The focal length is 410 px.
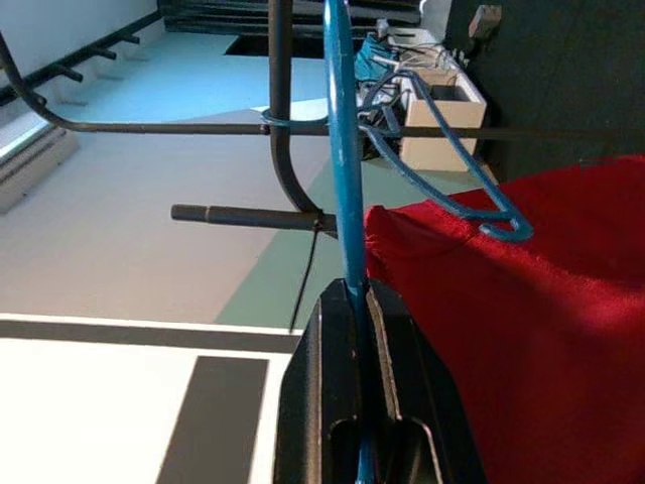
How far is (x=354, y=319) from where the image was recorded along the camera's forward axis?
83mm

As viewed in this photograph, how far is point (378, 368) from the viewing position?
0.243 ft

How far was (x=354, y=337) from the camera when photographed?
3.04 inches

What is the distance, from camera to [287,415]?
66mm

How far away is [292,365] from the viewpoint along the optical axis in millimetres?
77

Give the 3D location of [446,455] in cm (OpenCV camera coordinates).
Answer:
(1.9, 3.2, 6.0)

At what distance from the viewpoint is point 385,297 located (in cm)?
8.8

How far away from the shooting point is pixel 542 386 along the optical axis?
0.106 meters

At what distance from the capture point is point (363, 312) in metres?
0.090

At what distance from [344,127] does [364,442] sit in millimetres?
61

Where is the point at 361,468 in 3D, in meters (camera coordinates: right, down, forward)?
(0.007, 0.043, 0.074)

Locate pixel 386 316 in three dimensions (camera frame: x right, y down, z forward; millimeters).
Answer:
(13, 16, 83)

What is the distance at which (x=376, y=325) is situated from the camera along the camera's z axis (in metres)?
0.081
